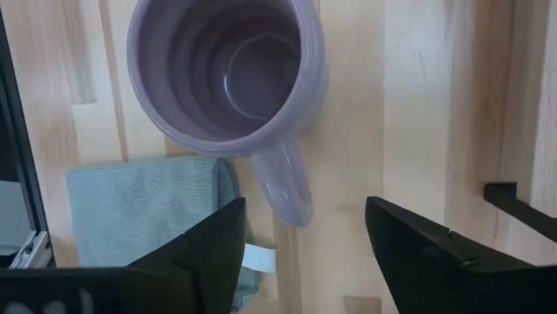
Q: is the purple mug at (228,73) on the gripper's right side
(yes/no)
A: no
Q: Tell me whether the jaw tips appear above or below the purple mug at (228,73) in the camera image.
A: below
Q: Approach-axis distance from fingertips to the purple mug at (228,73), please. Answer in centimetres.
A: ~12 centimetres
